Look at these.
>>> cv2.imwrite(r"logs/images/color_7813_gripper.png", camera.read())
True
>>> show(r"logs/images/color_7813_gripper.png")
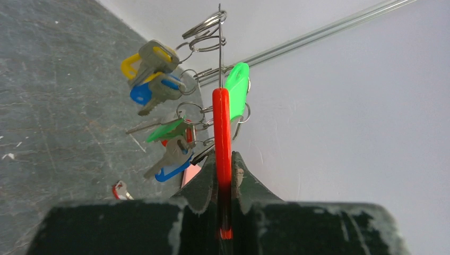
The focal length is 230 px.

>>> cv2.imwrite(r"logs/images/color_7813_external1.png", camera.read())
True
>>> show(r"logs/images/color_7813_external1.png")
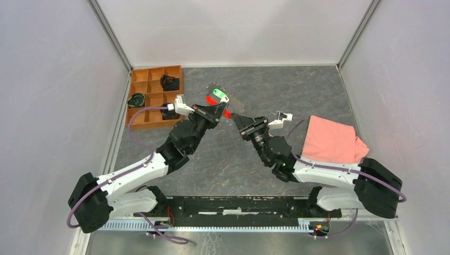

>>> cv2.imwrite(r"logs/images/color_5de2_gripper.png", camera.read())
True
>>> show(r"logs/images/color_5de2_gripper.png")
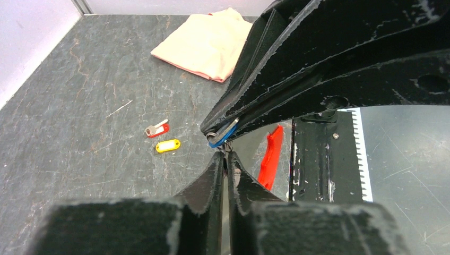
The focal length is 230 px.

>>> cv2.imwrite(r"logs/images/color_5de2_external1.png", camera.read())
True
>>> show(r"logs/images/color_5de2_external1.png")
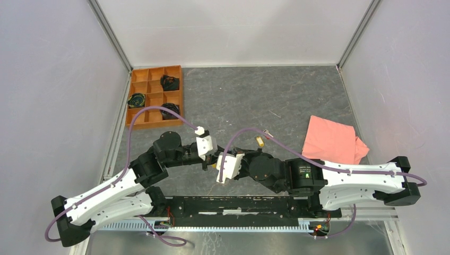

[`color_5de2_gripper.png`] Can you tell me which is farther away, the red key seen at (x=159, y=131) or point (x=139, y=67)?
It's point (x=139, y=67).
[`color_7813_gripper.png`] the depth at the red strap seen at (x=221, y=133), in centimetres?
I'd estimate 9.1 cm.
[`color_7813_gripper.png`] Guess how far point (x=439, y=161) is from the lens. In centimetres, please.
Close to 60.9 cm.
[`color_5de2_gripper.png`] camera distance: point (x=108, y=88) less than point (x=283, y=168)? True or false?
False.
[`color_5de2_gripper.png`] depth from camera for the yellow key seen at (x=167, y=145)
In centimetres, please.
About 45.6 cm.
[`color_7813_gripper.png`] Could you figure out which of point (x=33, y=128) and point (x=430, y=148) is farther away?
Point (x=430, y=148), I'd say.
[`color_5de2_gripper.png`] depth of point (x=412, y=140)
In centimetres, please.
Approximately 41.8 cm.
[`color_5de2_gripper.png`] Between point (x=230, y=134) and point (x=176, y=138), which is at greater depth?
My answer is point (x=176, y=138).
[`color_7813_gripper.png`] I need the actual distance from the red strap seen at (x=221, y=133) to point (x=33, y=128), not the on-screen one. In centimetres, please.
That's roughly 34.4 cm.
